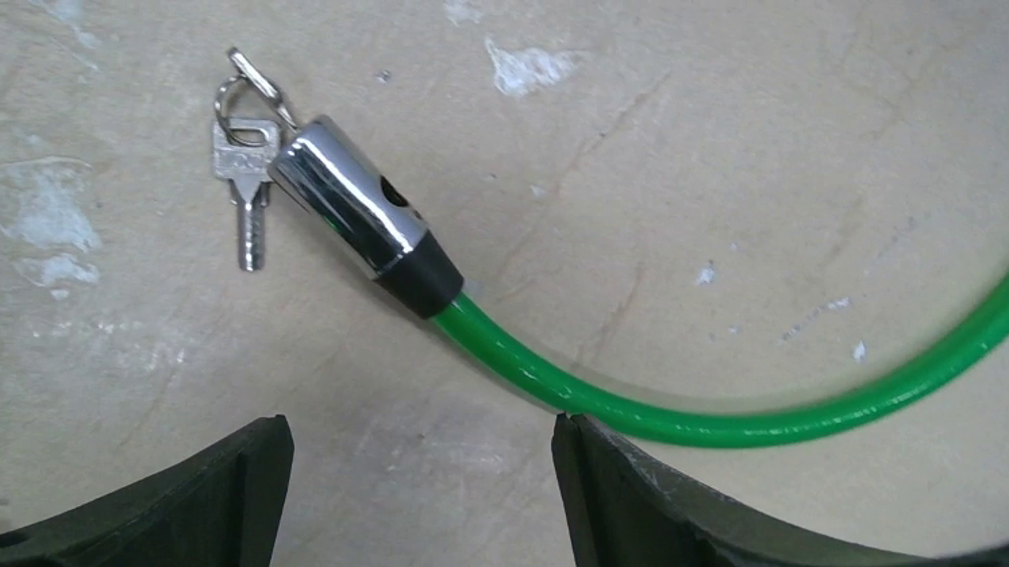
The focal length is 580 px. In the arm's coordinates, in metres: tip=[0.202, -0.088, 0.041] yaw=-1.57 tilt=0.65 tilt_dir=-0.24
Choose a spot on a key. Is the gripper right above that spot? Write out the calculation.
Key: pixel (243, 155)
Where the gripper would land: (411, 388)
Error right in the image ~ -0.046 m
Error up in the image ~ 0.069 m
Image right, in the arm's axes = (cos(yaw), sin(yaw)) = (cos(-1.57), sin(-1.57)) = (0.001, -1.000)
Image up, in the arm's axes = (-sin(yaw), cos(yaw)) = (1.000, 0.001)
Move = error right * image right + error up * image up = -0.046 * (0.001, -1.000) + 0.069 * (1.000, 0.001) = (0.069, 0.046) m
New position = tip + move = (0.202, -0.088) + (0.069, 0.046) = (0.271, -0.042) m
Length of the move = sqrt(0.069**2 + 0.046**2) = 0.083 m
Lined up (within 0.02 m)? 0.083 >= 0.02, so no
